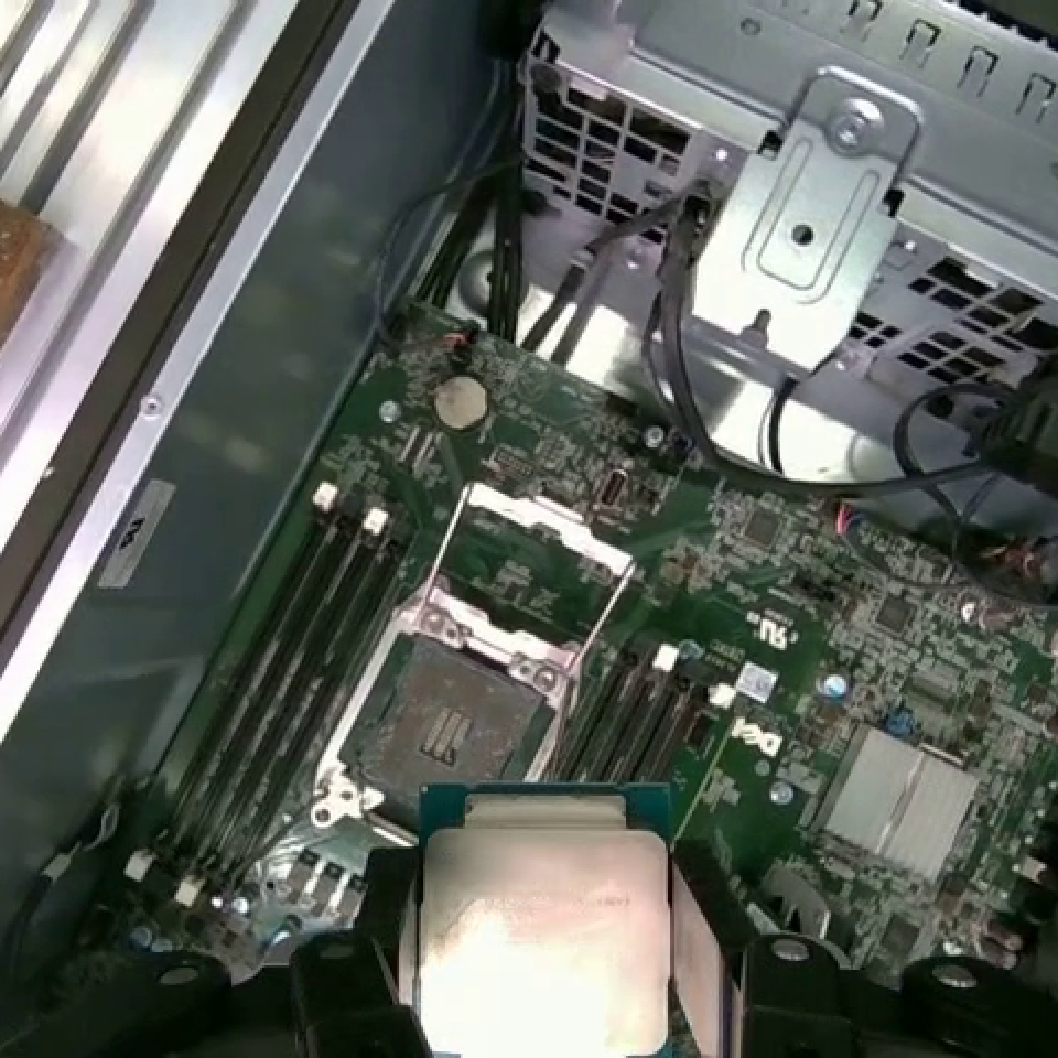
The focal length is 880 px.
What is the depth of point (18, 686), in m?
0.179
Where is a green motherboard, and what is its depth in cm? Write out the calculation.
Pixel: (862, 739)
Opposite edges: (256, 582), (984, 946)
Apparent span = √((984 - 256)² + (946 - 582)²) = 814 px
True span ≈ 29.9 cm
Depth = focal length × true span / apparent span = 880 × 29.9 / 814 = 32.3 cm
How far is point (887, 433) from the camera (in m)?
0.345
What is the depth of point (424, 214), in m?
0.321
